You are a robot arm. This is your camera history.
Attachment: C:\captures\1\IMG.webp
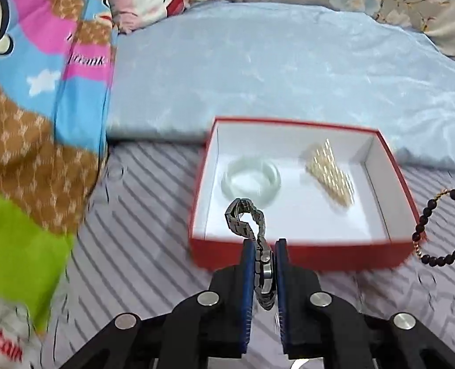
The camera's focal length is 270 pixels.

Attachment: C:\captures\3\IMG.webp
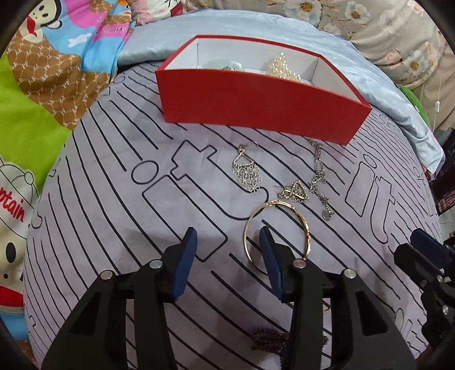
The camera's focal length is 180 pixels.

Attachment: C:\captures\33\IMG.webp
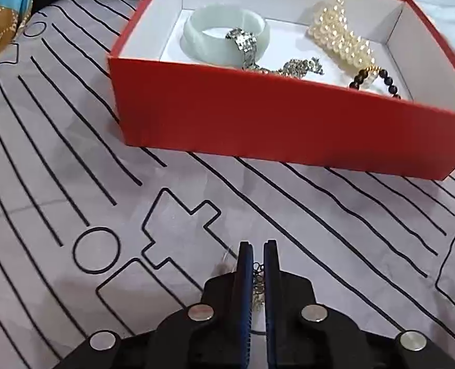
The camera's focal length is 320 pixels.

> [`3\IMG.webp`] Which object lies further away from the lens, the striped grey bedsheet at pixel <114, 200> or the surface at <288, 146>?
The surface at <288, 146>, it's more distant.
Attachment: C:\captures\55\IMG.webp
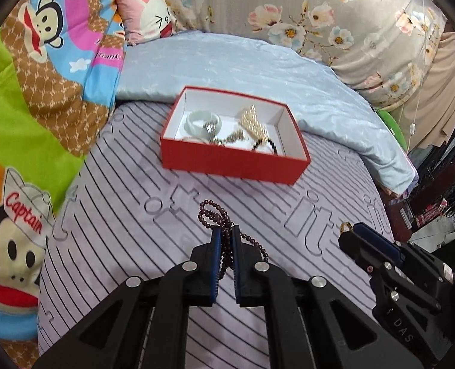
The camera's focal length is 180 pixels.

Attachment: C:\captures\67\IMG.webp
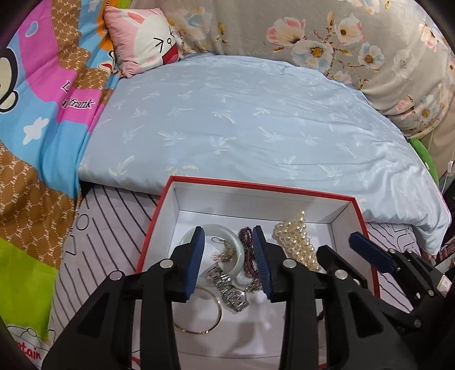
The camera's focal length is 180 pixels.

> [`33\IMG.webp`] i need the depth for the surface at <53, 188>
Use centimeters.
Roughly 16.6 centimetres.
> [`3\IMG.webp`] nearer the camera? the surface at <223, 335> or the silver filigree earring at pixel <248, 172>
The surface at <223, 335> sits closer.
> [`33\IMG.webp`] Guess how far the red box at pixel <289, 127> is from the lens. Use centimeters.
It's 16.6 centimetres away.
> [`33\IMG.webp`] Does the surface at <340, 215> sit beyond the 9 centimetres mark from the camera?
Yes.
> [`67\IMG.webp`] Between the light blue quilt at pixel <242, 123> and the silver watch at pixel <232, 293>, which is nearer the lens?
The silver watch, by the look of it.
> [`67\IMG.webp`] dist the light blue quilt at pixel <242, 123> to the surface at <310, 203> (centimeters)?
About 19.3 centimetres apart.
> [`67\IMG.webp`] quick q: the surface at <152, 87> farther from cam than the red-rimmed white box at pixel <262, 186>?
Yes.
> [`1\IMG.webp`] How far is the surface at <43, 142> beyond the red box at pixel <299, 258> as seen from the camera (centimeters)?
The surface at <43, 142> is 9.1 centimetres farther back.
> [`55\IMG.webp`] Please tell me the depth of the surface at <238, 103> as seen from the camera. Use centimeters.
37.6 centimetres.
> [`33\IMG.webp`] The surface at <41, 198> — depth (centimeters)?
Its depth is about 16.1 centimetres.
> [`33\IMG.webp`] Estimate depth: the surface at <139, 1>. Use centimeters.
Estimated at 27.9 centimetres.
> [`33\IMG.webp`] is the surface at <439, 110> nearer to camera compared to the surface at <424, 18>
Yes.
